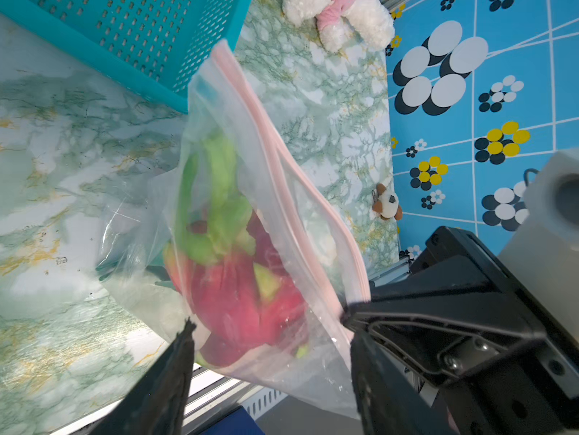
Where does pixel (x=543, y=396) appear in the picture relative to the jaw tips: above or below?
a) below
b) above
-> a
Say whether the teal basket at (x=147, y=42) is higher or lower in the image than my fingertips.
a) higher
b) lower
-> a
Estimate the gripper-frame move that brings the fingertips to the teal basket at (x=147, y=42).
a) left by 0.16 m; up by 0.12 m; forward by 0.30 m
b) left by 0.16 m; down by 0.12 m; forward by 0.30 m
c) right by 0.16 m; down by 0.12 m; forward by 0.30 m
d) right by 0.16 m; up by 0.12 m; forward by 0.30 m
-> a
